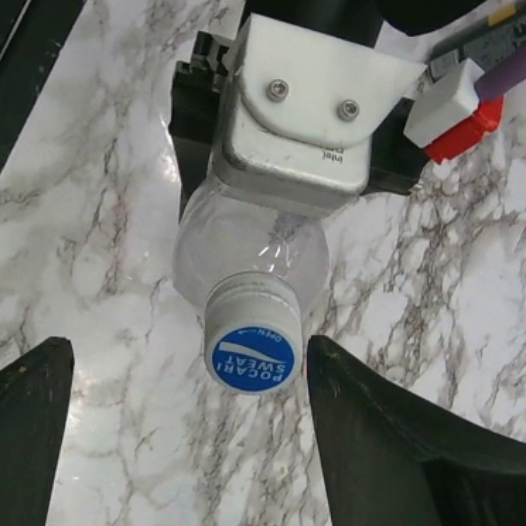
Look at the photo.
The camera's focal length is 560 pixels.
1. A point further along the ray from the bottle cap near (x=252, y=316) past the dark can near (x=491, y=40) lies on which side of the dark can near (x=491, y=40), left or right?
right
2. If the camera moved only as far as the bottle cap near (x=252, y=316) is away, would it still fall short of the dark can near (x=491, y=40)?
yes
3. If you index the photo as a matrix with rows counted from the top, does the bottle cap near (x=252, y=316) sit in a later row than the dark can near (x=491, y=40)?
yes
4. Pushed sideways the short way to the frame's border, which border does the dark can near (x=491, y=40) hit, left or right?
right
5. In a depth image where larger numbers mean farther from the camera, which would have the larger value, the bottle cap near (x=252, y=316) or the dark can near (x=491, y=40)?
the dark can
